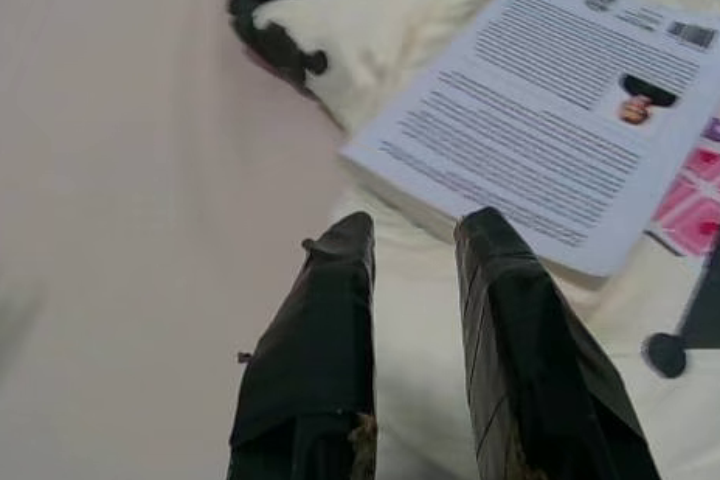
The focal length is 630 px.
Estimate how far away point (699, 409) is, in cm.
25.1
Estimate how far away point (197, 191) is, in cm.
43.1
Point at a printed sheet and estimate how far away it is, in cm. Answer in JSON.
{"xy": [556, 112], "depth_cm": 32.9}
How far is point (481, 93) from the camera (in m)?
0.341
